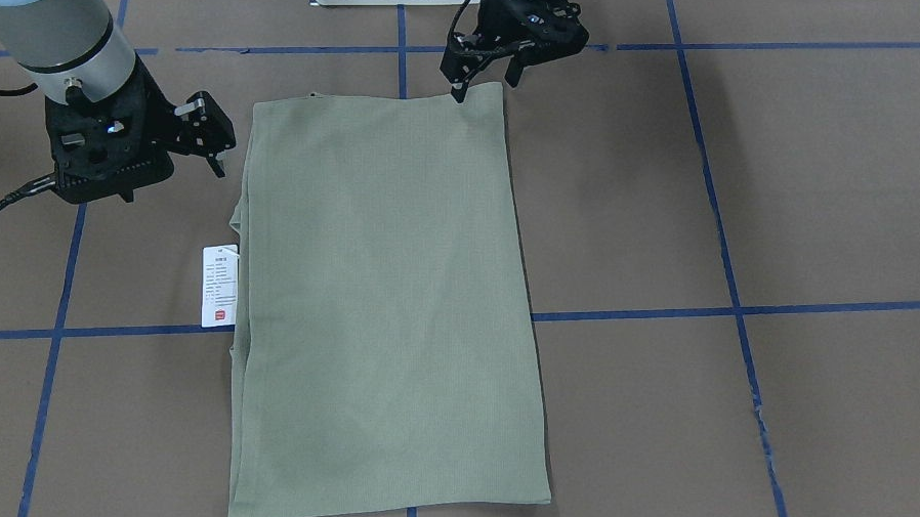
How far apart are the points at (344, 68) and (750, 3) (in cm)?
61.6
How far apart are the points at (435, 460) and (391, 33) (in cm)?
59.0
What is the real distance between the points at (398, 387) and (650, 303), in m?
0.318
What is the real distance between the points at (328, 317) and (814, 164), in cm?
67.6
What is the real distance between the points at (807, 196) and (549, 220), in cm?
34.6
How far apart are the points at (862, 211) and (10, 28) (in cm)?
95.0
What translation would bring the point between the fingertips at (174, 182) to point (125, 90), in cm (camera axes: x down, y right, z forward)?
-6.1, 2.7, -16.5
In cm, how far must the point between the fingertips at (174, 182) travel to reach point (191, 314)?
18.3
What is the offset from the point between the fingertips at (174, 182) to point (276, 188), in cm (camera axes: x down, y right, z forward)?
-0.4, 5.8, 17.5
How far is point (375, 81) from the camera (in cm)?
97.4
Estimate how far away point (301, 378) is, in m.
0.796
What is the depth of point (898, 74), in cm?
101.8
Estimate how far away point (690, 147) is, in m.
0.957
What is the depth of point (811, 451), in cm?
78.9
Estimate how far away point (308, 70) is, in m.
0.976
